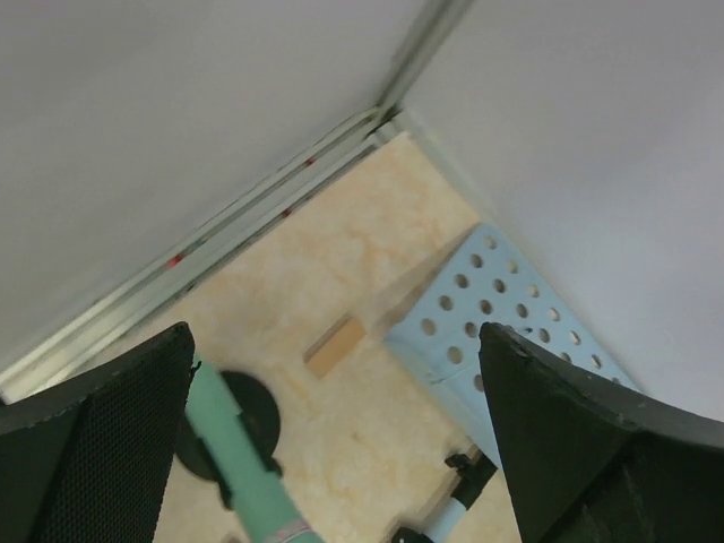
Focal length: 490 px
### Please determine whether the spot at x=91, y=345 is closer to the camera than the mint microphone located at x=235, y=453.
no

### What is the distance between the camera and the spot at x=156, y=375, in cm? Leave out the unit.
11.5

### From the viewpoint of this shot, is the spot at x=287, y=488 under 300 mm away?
no

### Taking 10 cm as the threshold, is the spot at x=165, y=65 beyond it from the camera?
yes

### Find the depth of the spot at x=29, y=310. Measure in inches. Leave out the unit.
15.9

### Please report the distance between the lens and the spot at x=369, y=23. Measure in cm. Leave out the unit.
41.1

